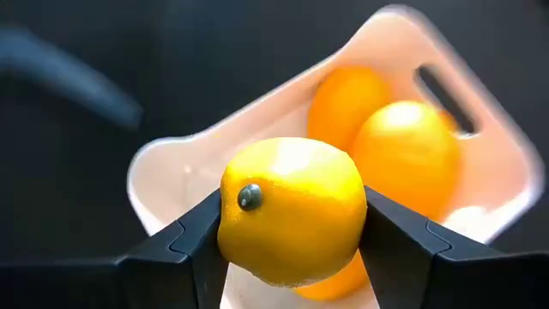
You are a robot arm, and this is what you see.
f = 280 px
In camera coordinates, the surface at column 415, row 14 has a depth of 27 centimeters.
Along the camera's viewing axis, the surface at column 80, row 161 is 21 centimeters out.
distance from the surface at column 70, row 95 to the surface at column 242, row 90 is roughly 14 centimeters
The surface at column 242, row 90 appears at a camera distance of 23 centimeters.
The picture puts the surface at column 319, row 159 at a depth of 8 centimeters.
